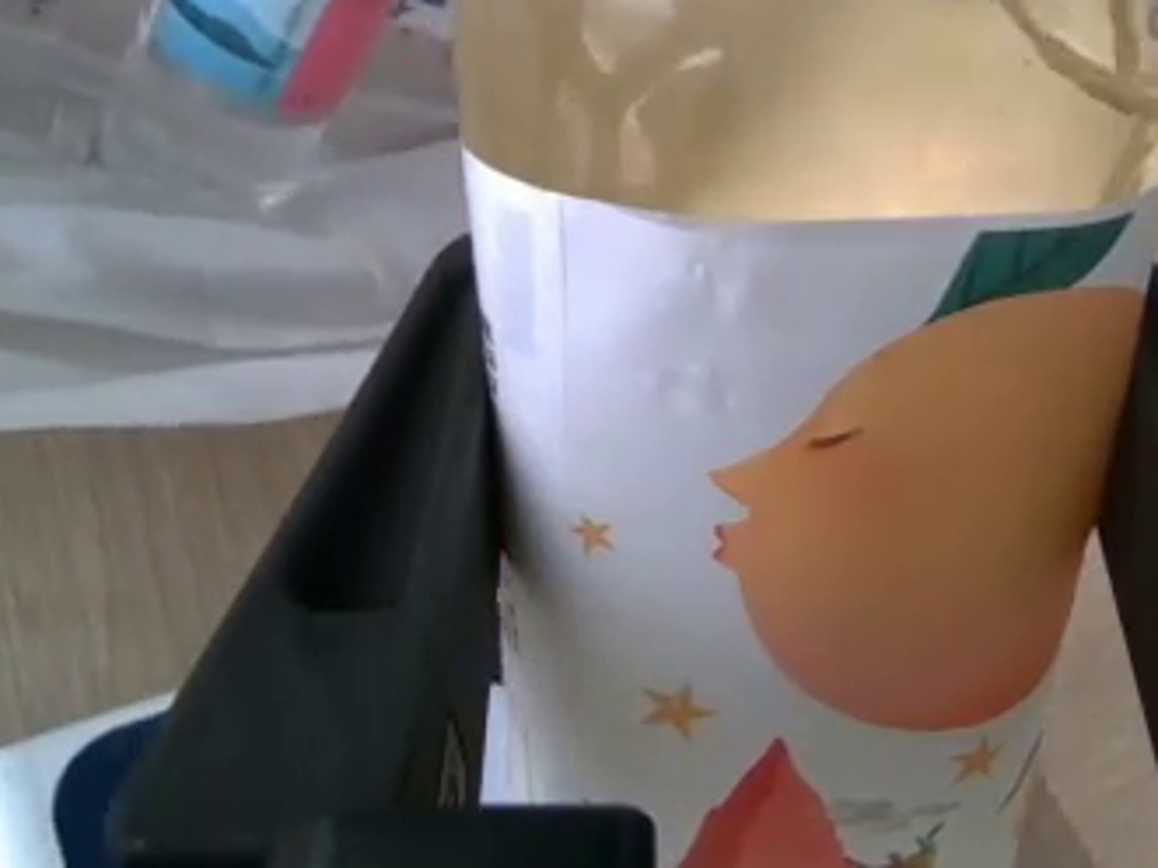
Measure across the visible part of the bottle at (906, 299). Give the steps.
Physical span ≈ 5.3 cm
Edge pixels: (481, 299), (1142, 299)
Span in pixels = 1142 - 481 = 661 px
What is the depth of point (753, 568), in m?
0.09
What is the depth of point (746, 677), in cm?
9.8
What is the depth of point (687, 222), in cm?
8.0
